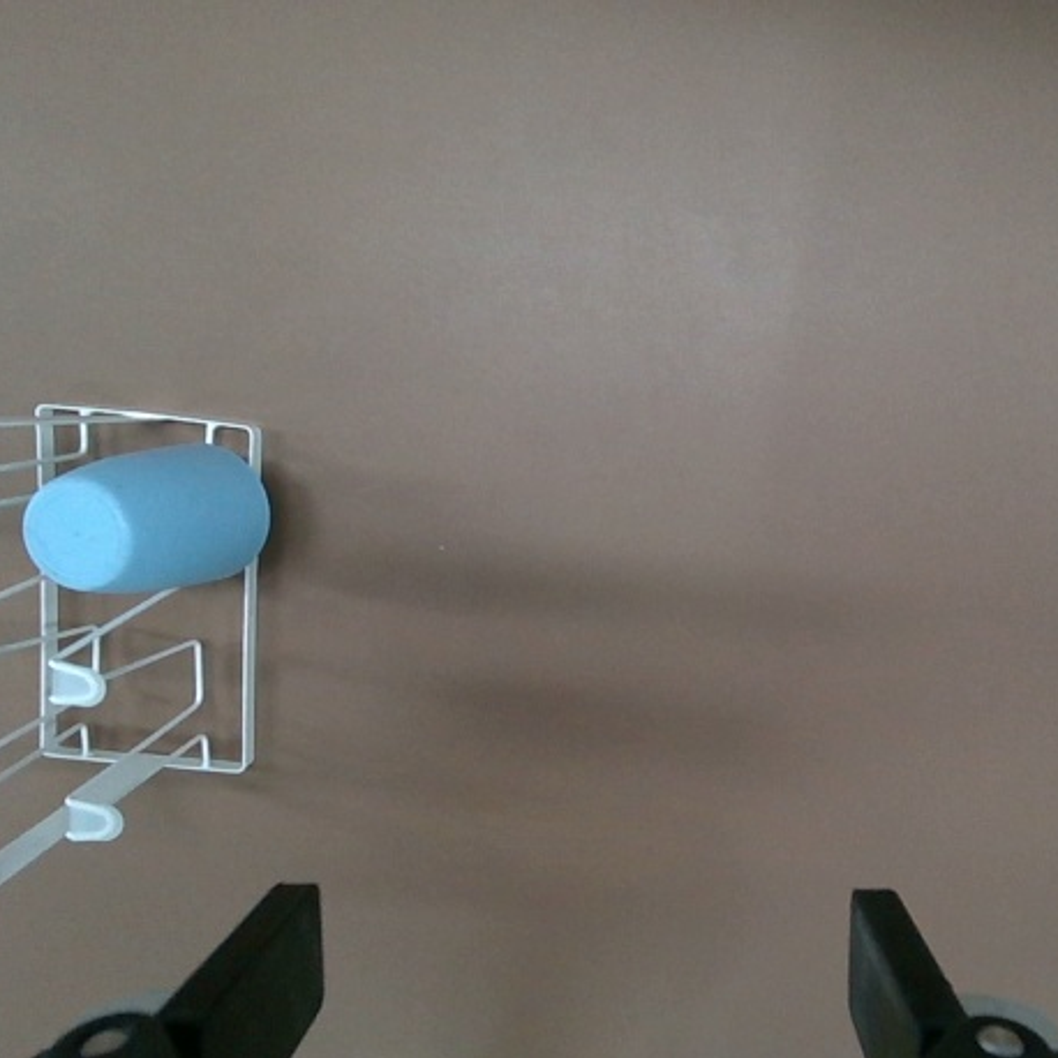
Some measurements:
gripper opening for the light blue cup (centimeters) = 6.9
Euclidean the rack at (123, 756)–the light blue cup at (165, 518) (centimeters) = 19.4
